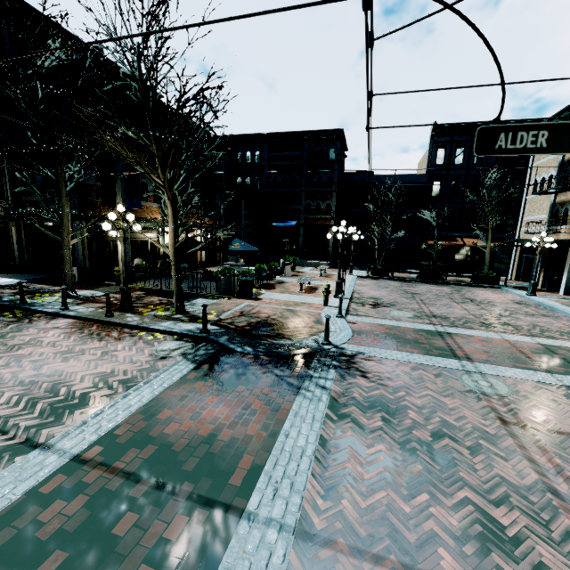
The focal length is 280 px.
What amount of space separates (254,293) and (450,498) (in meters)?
11.4

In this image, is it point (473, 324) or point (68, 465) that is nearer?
point (68, 465)

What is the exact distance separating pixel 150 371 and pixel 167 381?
0.67 meters

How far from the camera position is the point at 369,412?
5176mm

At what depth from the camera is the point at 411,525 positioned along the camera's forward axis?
125 inches

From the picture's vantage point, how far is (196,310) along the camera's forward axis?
10.7 metres

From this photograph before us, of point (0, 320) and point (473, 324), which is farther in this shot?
point (473, 324)

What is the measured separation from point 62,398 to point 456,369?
28.0 feet

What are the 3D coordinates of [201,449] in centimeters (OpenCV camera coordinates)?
(-121, 238, 413)

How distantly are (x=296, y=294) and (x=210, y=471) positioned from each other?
10965 millimetres

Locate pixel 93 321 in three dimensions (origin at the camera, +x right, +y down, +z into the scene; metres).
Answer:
(-6.25, 1.17, 9.28)

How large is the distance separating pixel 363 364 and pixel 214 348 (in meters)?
3.92

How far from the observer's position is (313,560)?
9.16 ft

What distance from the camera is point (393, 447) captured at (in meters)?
4.34

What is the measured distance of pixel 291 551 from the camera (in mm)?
2859

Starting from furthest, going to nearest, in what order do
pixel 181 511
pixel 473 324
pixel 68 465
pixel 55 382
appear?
pixel 473 324, pixel 55 382, pixel 68 465, pixel 181 511

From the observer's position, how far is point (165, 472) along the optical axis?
3.71 metres

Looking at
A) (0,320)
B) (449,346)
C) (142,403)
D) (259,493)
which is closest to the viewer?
(259,493)

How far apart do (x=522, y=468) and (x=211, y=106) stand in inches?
409

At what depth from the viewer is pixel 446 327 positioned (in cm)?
1045

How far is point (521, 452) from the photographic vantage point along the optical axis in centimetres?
436

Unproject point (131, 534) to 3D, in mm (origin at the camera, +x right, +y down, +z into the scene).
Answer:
(-1587, 2580, 2943)

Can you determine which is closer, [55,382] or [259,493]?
[259,493]
